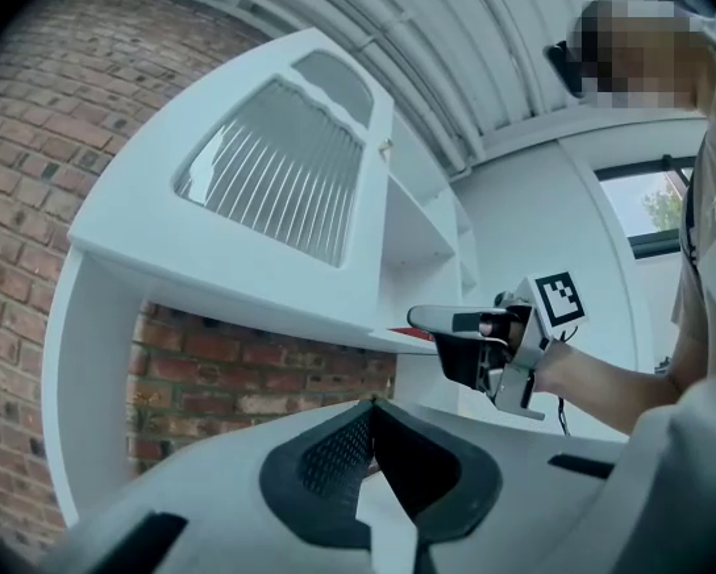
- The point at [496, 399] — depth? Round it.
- Around 6 in.
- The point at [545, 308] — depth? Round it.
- Around 6 in.
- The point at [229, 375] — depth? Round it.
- Around 15 in.
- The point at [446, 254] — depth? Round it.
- Around 25 in.
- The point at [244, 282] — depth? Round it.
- Around 6 in.
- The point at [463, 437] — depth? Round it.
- Around 2 in.
